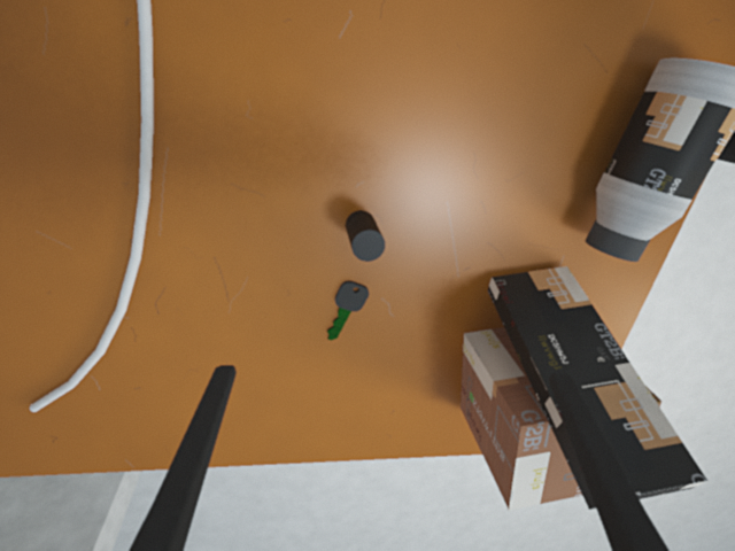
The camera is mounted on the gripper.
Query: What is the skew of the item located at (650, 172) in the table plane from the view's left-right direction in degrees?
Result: 76
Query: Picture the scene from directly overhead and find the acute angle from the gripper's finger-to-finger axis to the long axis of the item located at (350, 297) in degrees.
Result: 65
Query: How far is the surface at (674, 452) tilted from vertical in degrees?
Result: 21
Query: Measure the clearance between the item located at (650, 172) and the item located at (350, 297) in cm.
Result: 13.1
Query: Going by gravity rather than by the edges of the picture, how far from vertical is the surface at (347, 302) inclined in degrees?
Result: 89
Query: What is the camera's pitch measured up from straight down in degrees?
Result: 29
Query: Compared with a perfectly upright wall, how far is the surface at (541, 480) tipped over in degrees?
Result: 90
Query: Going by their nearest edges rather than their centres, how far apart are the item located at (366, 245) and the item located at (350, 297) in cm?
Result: 2.8
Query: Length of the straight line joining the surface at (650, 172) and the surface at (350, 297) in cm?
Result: 17.1
